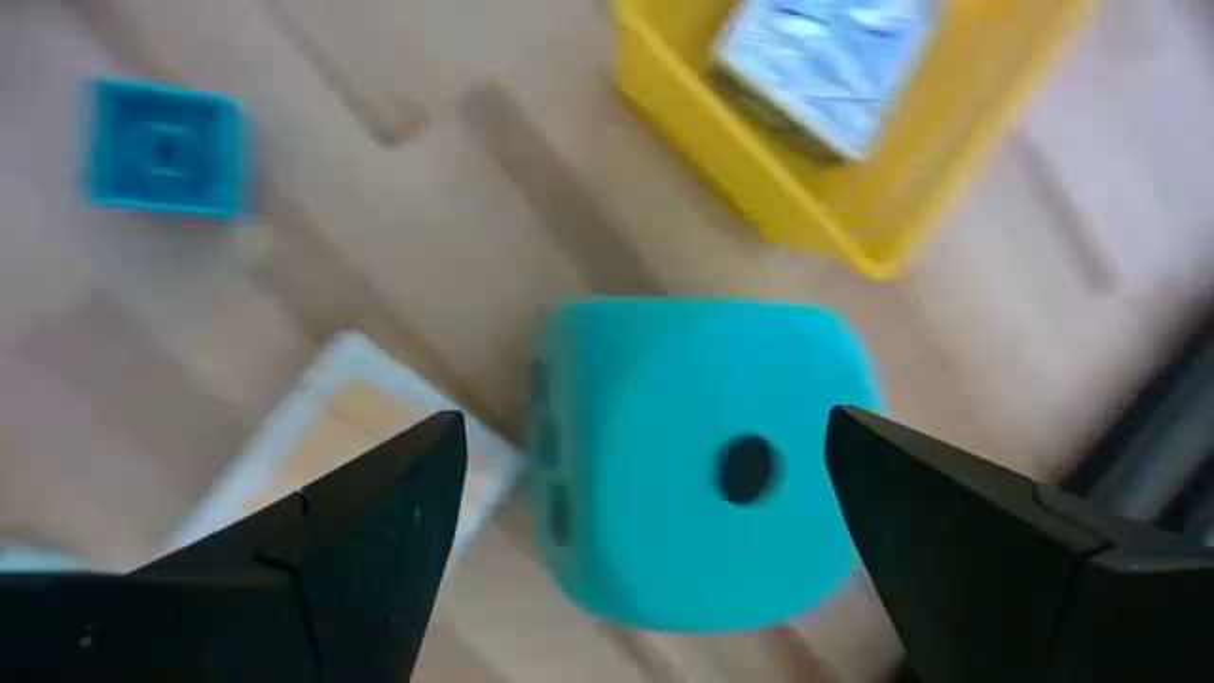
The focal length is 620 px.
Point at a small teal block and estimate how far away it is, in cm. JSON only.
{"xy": [689, 389], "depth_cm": 14.0}
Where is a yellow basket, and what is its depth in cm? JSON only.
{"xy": [854, 211], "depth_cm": 21.5}
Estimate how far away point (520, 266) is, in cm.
21.0
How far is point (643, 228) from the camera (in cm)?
22.1
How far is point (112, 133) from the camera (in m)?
0.16
